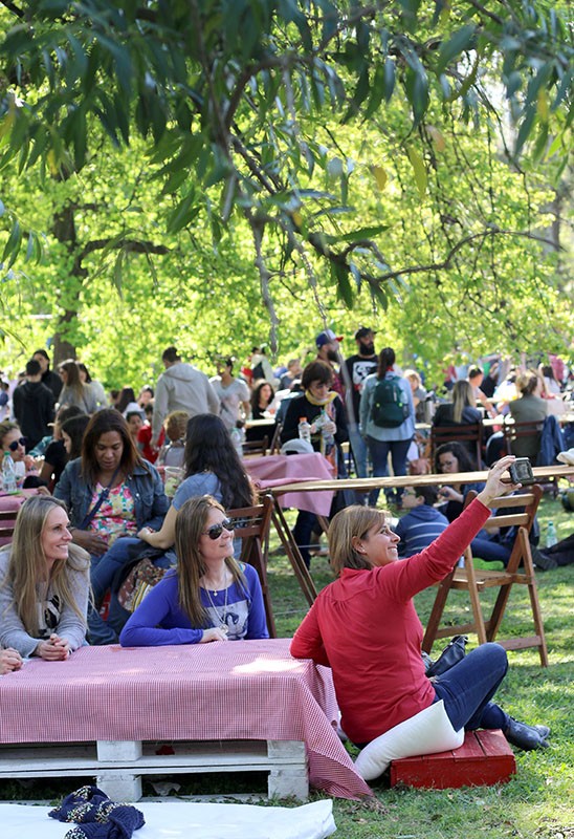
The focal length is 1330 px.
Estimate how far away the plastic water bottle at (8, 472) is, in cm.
939.1
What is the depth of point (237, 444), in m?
11.555
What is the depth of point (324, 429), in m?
11.391
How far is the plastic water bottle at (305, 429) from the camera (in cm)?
1111.7
